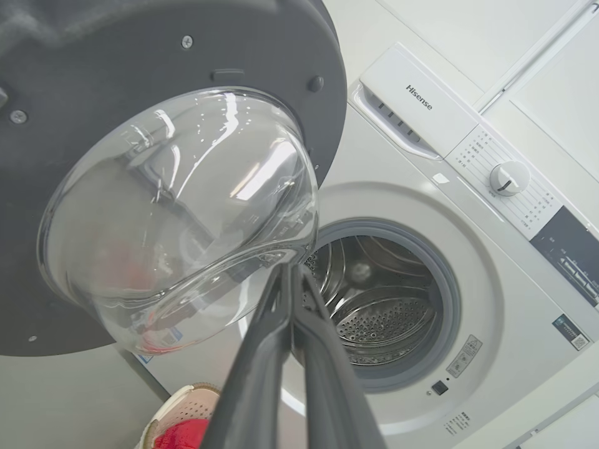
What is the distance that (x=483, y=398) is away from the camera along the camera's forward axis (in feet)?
1.61

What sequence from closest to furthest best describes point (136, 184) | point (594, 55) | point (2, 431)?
1. point (136, 184)
2. point (2, 431)
3. point (594, 55)

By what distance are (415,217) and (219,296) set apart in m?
0.39

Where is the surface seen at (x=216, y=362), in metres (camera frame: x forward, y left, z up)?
(0.569, 0.157, -0.262)

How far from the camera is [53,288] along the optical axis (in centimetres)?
21.7

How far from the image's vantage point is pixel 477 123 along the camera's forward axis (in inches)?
18.43

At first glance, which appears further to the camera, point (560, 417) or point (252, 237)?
point (560, 417)

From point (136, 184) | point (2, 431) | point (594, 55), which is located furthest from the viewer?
point (594, 55)

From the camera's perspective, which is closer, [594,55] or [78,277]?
[78,277]

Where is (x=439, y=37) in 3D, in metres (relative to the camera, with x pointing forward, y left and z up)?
(0.821, -0.385, 0.512)

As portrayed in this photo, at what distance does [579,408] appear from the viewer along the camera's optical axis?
3.213ft

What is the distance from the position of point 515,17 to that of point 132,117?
1032mm

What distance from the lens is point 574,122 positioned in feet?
2.51

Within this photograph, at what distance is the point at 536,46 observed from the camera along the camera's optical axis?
2.552 feet

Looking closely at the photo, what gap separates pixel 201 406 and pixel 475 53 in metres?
1.06

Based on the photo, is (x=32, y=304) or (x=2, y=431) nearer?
(x=32, y=304)

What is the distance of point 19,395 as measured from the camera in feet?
1.45

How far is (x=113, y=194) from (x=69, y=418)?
0.53 m

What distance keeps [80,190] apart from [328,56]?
0.730 ft

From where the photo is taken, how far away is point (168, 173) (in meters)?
0.18

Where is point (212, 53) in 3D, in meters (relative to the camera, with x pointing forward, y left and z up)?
(0.184, 0.054, 0.107)

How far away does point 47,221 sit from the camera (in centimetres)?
17.9

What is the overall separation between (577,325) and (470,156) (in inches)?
11.86
